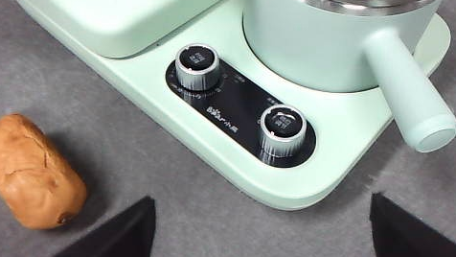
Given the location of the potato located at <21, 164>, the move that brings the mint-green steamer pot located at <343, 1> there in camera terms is 21.6 cm left, 10.7 cm down and 2.0 cm forward.
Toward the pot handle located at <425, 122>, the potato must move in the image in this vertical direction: up.
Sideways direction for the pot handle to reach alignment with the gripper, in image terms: left.
